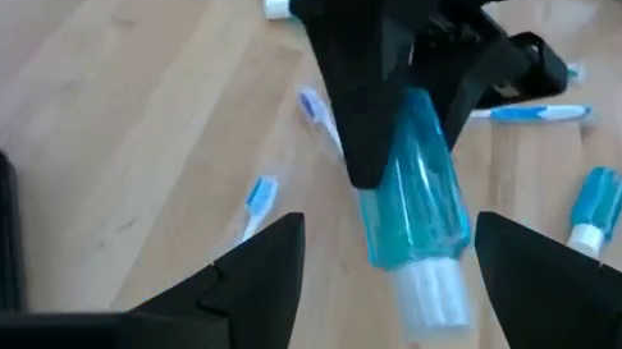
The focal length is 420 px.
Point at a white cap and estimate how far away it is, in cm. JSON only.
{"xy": [431, 298], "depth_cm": 11.7}
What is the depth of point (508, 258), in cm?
8.8
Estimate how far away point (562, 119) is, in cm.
40.6
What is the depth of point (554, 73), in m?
0.20
